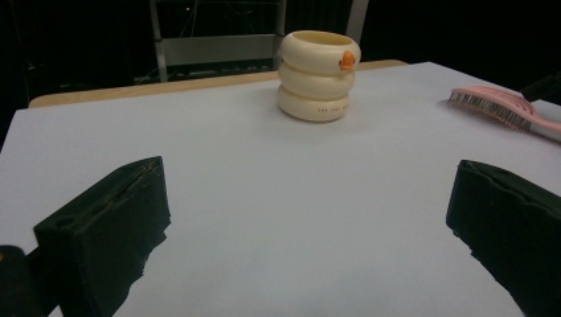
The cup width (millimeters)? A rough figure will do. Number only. 97
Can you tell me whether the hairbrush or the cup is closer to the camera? cup
